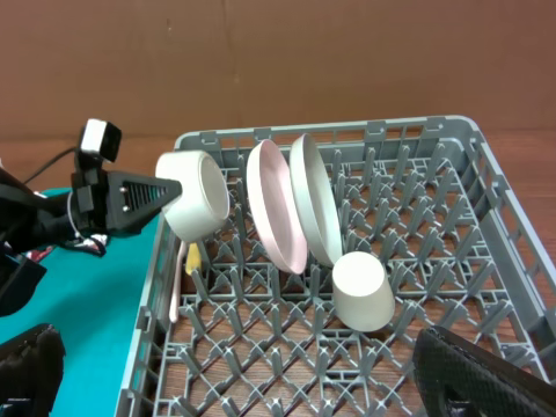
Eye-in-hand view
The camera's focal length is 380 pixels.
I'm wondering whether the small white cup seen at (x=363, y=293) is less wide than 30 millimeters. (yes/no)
No.
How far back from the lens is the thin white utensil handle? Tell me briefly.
Looks like 538 millimeters.
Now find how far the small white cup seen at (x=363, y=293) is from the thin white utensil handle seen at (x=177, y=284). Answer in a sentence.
My estimate is 256 millimeters.
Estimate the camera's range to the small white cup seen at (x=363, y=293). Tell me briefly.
Approximately 413 millimeters.
